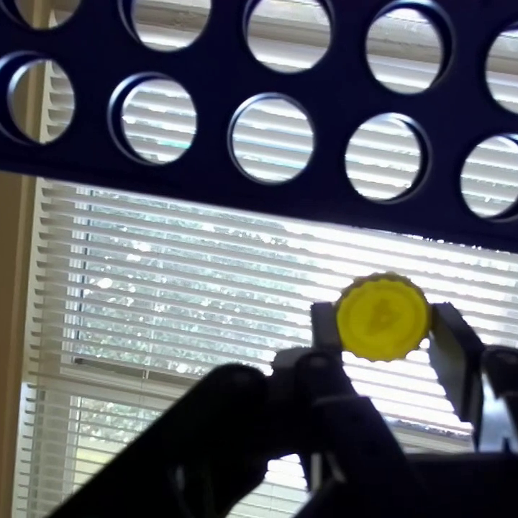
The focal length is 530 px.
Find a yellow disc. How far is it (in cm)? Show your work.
Pixel: (383, 306)
Edges: (383, 273), (383, 360)
Span in pixels = 360 - 273 = 87 px
Physical span ≈ 2.7 cm
Distance from the camera = focal length × physical span / span in pixels = 530 × 2.7 / 87 = 16.4 cm
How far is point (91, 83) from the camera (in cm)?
15.2
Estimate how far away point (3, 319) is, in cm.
78.0
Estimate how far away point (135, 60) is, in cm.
15.1
